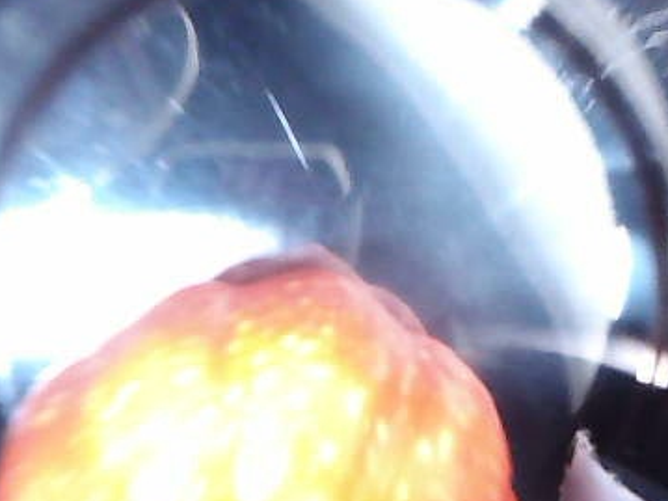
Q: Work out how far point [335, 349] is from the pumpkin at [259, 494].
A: It comes to 2.0 centimetres.
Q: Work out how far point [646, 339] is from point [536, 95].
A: It comes to 5.6 centimetres.
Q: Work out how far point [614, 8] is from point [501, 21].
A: It comes to 2.1 centimetres.
